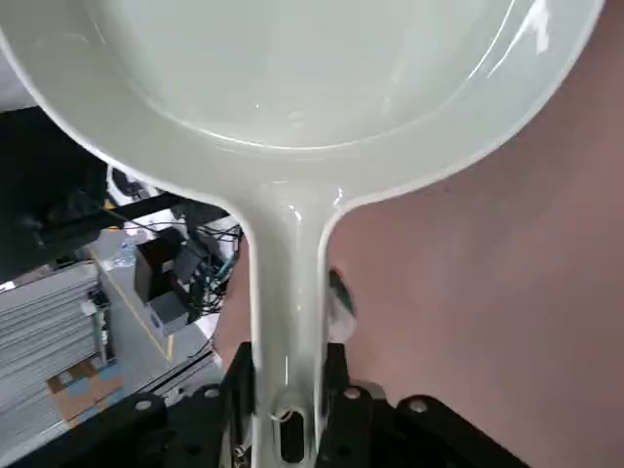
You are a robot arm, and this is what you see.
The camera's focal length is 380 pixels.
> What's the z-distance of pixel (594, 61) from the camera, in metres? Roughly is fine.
0.34m
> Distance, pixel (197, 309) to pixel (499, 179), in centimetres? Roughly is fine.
91cm
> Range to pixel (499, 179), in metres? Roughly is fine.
0.43m
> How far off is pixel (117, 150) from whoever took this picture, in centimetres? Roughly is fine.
14cm
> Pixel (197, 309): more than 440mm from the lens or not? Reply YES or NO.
YES
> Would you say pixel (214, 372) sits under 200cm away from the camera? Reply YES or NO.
YES
